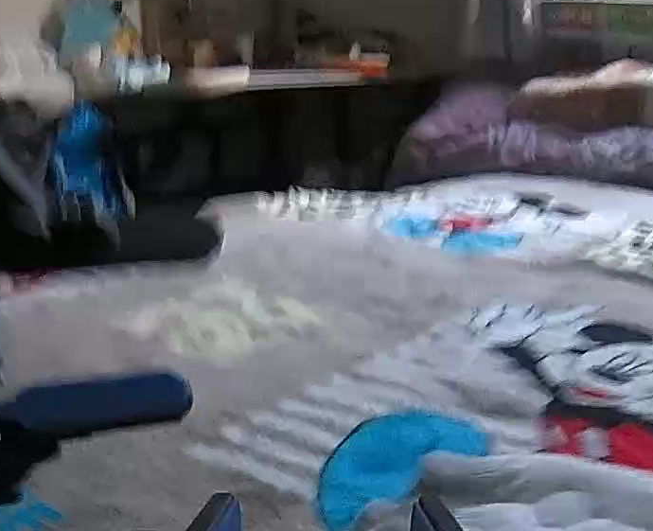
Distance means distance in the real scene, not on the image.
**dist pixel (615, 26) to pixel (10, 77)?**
My estimate is 136.0 centimetres.

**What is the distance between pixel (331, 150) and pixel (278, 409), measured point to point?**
~178.8 centimetres

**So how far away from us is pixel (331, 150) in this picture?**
That's 212.1 centimetres.

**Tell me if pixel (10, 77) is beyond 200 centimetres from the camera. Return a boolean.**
false

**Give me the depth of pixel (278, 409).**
The camera is 38.6 centimetres from pixel (278, 409).

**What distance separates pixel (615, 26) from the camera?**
Its depth is about 154.4 centimetres.

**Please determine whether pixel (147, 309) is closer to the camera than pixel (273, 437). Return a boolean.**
false

